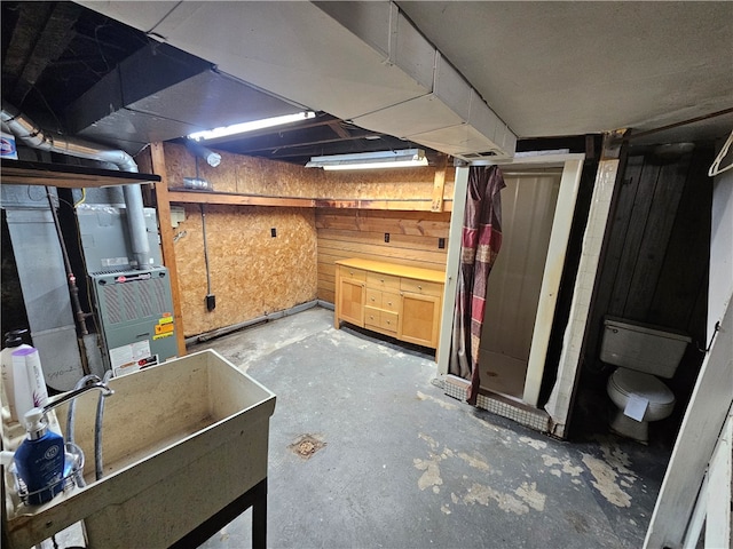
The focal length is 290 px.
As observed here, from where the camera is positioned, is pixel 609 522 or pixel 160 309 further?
pixel 160 309

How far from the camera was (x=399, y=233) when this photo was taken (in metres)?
3.77

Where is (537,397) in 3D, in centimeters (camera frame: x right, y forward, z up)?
(131, 221, -94)

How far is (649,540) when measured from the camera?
1.29m

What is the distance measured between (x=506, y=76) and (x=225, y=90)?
119 cm

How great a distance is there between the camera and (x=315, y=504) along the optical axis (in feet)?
5.20

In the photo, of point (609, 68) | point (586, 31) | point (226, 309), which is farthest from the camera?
point (226, 309)

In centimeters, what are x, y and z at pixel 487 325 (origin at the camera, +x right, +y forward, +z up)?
(131, 315, -55)

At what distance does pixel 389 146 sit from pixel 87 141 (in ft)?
7.96

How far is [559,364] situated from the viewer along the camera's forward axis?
2059 mm

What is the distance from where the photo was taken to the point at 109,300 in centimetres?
207

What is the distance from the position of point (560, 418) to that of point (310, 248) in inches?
144

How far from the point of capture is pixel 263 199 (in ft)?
11.9

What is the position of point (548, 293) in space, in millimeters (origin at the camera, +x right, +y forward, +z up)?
(1288, 2059, -134)

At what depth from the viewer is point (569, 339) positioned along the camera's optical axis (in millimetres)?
1979

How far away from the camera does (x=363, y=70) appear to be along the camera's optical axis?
831mm

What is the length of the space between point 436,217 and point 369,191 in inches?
38.0

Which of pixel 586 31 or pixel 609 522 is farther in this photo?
pixel 609 522

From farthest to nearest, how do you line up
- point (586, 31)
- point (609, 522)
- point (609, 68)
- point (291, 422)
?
point (291, 422) > point (609, 522) > point (609, 68) > point (586, 31)

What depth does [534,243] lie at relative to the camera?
2770mm

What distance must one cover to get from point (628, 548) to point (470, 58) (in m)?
2.32

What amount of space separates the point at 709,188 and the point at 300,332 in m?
3.97

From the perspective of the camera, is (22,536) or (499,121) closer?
(22,536)
